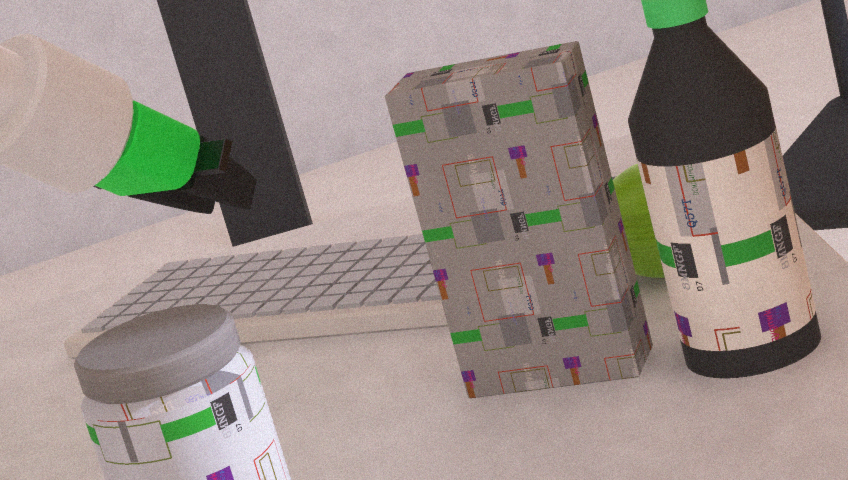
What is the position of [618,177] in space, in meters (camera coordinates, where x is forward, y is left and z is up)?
(1.129, -0.110, 0.035)

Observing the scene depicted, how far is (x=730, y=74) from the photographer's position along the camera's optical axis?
0.945 metres

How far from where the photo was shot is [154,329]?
81.3 centimetres

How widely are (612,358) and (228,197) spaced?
24.4 centimetres

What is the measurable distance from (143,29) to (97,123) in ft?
11.655

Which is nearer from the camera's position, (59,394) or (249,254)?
(59,394)

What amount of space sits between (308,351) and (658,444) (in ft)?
1.003

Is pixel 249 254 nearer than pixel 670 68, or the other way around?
pixel 670 68

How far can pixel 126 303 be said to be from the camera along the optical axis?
1.305 meters

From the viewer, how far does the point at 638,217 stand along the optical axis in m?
1.103

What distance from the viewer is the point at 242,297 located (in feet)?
4.107

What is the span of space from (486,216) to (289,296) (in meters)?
0.259

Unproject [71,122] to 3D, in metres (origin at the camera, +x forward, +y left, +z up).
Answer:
(1.028, 0.182, 0.061)

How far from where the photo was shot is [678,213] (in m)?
0.958

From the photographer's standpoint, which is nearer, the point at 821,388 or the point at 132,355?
the point at 132,355

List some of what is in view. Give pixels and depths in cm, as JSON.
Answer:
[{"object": "bottle", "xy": [719, 201], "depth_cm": 94.8}, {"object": "box", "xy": [521, 221], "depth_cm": 99.7}]

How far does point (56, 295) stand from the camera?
428.9 centimetres

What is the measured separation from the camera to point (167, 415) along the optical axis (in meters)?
0.778
